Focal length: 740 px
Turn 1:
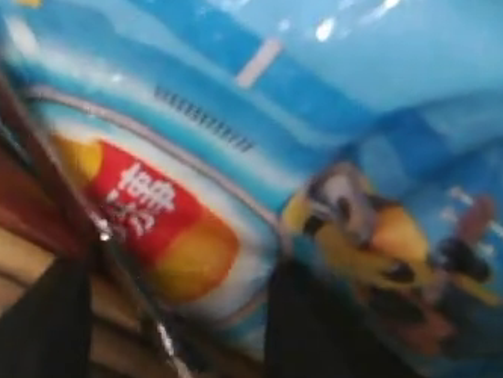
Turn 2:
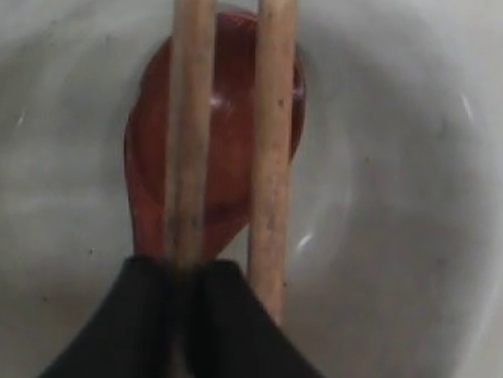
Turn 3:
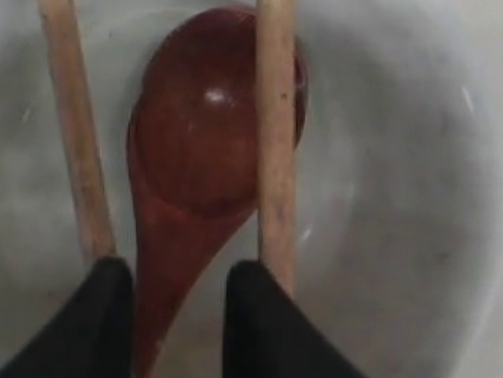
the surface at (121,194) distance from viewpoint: 191 mm
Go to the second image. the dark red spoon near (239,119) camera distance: 166 mm
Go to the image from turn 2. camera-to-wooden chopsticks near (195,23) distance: 116 mm
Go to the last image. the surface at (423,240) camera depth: 174 mm
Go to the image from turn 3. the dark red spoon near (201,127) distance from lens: 168 mm
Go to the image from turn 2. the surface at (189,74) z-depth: 118 mm
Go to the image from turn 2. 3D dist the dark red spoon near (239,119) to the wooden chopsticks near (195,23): 51 mm
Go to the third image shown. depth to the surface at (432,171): 168 mm
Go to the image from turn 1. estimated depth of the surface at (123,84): 93 mm
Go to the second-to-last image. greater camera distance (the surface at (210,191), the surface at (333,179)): The surface at (333,179)
